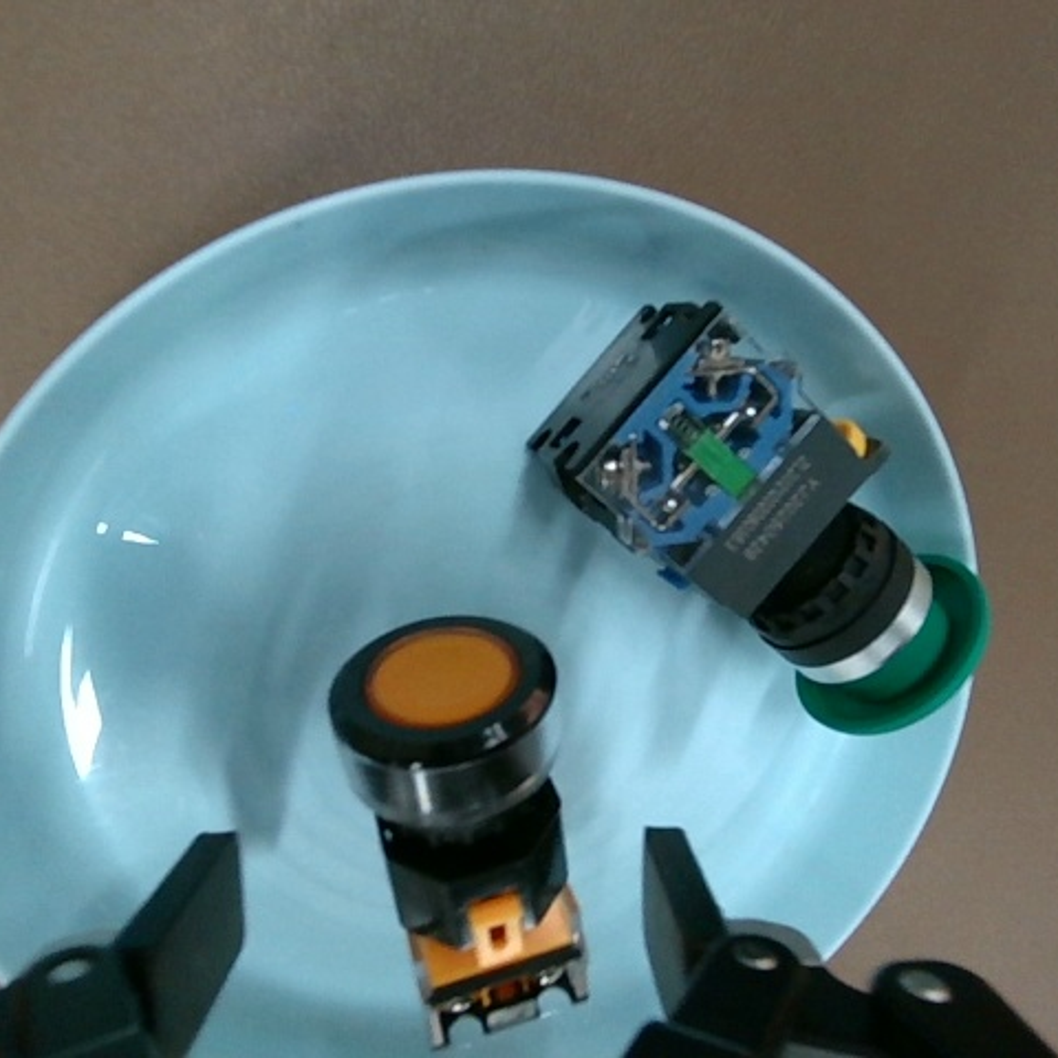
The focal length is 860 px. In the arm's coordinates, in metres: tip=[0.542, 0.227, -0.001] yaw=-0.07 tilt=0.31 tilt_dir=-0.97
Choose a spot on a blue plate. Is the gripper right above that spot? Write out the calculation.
Blue plate: pixel (267, 468)
Spot straight below the gripper: (444, 861)
Gap right in the picture ≈ -0.026 m
Gap up in the picture ≈ 0.078 m
Picture right, in the arm's axes = (cos(yaw), sin(yaw)) = (cos(-0.07), sin(-0.07)) = (0.998, -0.070)
Picture up, in the arm's axes = (-sin(yaw), cos(yaw)) = (0.070, 0.998)
Move = gap right × picture right + gap up × picture up = -0.026 × (0.998, -0.070) + 0.078 × (0.070, 0.998) = (-0.020, 0.080) m
New position = tip + move = (0.542, 0.227) + (-0.020, 0.080) = (0.522, 0.307) m
Length of the move = √((-0.020)² + 0.080²) = 0.082 m
Lined up (within 0.02 m)? 0.082 ≥ 0.02, so no
